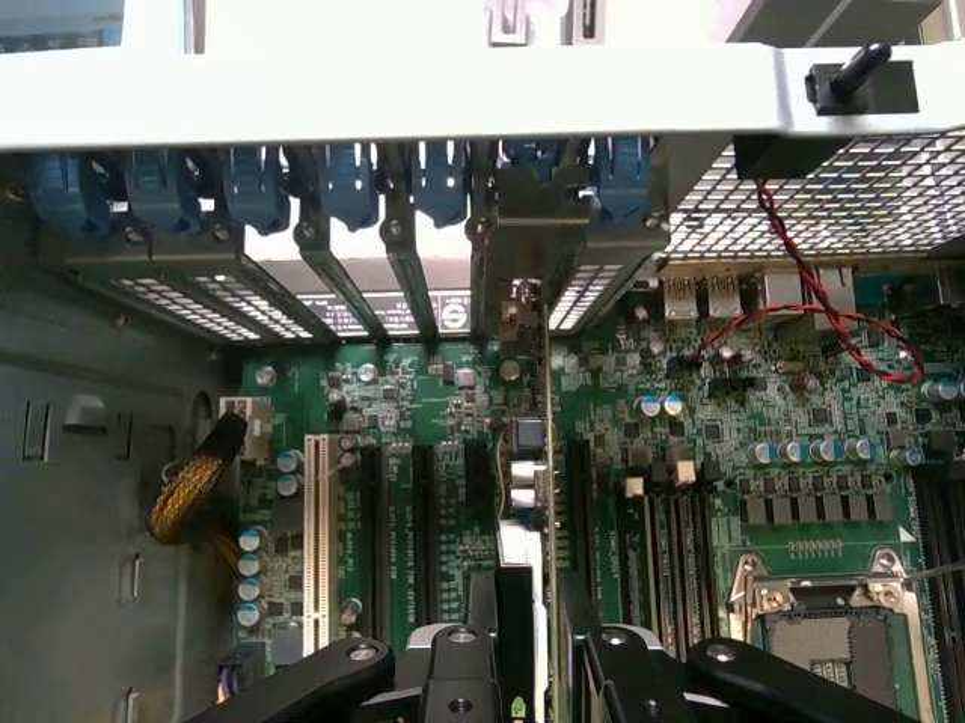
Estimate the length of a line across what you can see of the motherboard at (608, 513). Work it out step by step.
Real span ≈ 28.2 cm
Edge pixels: (242, 510), (940, 517)
Span in the image = √((940 − 242)² + (517 − 510)²) = 698 px
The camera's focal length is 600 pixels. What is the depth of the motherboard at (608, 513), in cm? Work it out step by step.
Depth = focal length × real span / span in the image = 600 × 28.2 / 698 = 24.2 cm
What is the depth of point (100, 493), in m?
0.16
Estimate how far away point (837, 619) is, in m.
0.23
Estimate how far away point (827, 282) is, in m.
0.22
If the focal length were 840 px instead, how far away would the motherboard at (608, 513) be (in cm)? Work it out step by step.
Depth = focal length × real span / span in the image = 840 × 28.2 / 698 = 33.9 cm
